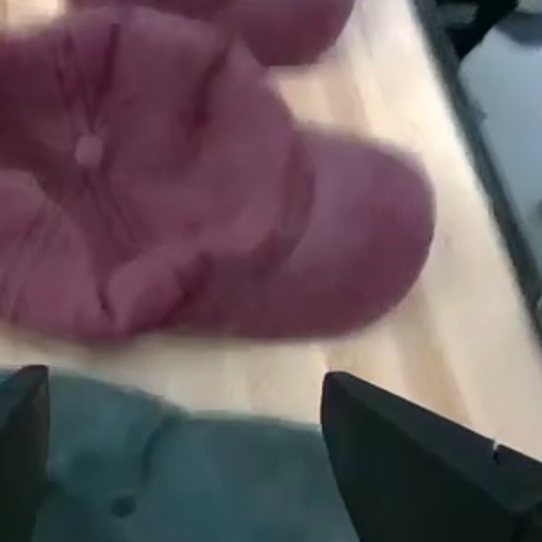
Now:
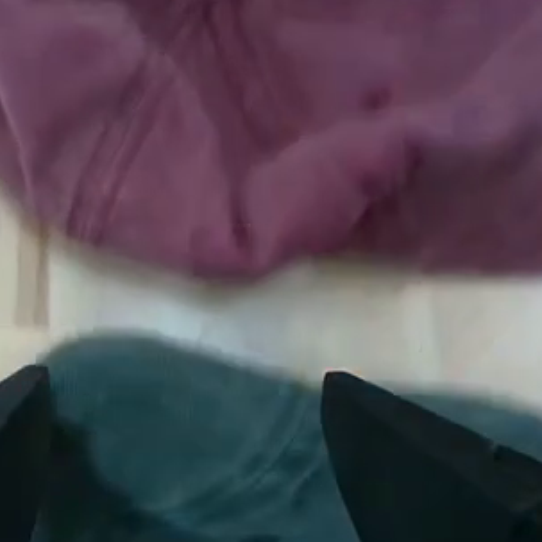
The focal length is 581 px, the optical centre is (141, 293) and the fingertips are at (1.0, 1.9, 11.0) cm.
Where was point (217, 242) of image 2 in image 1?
[92, 316]
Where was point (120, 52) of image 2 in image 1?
[28, 201]
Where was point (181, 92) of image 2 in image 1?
[68, 225]
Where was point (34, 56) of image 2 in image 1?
out of view
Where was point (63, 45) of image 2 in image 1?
out of view
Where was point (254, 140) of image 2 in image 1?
[118, 255]
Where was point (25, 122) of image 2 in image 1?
out of view
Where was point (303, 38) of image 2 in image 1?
[147, 195]
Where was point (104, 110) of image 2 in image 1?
[19, 235]
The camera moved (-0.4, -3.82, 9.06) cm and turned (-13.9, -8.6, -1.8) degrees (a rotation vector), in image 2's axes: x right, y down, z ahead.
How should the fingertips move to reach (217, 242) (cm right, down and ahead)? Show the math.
In image 1: (92, 316)
Lens distortion: small
Without the rotation = (92, 316) rotated by (13.9, 8.6, 1.8) degrees = (181, 173)
Disparity in y = 173 - 242 = -69 px
Pixels from centre = 173 - 293 = -120 px
Depth = (focal length * move down - pixels from centre * move ahead) / disparity = (581 * (-3.82) - (-120) * 9.06) / (-69) = (-2219.42 - (-1087.2)) / (-69) = -1132.22 / (-69) = 16.4 cm
Right of the camera = (x - centre x) * depth / focal length = (217 - 141) * 16.4 / 581 = 2.1 cm
Down from the camera = (y - centre y) * depth / focal length = (242 - 293) * 16.4 / 581 = -1.4 cm
Offset = (right, down, depth) - fingertips = (2.1, -1.4, 16.4) - (1.0, 1.9, 11.0) = (1.1, -3.3, 5.4) cm
Between the fingers? no
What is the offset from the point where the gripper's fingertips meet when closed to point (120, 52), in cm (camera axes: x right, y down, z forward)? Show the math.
In image 1: (28, 201)
Lens distortion: small
Without the rotation = (28, 201) rotated by (13.9, 8.6, 1.8) degrees = (118, 48)
Disparity in y = 48 - 52 = -4 px, too small to triangulate
Depth by eye ~ 15.9 cm
Right of the camera = (x - centre x) * depth / focal length = (120 - 141) * 15.9 / 581 = -0.6 cm
Down from the camera = (y - centre y) * depth / focal length = (52 - 293) * 15.9 / 581 = -6.6 cm
Offset = (right, down, depth) - fingertips = (-0.6, -6.6, 15.9) - (1.0, 1.9, 11.0) = (-1.6, -8.5, 4.9) cm
Between the fingers? no
